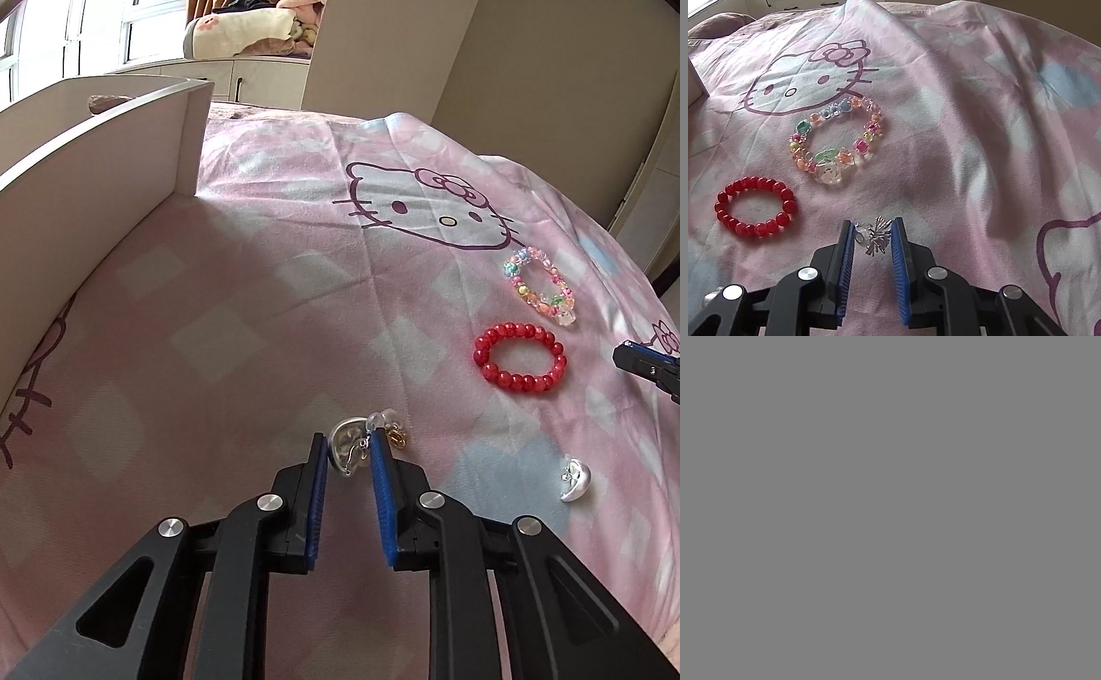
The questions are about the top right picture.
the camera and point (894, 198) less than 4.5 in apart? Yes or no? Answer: No
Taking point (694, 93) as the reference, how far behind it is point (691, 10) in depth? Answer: Around 43.3 in, I think.
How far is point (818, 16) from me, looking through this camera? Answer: The depth is 15.0 in.
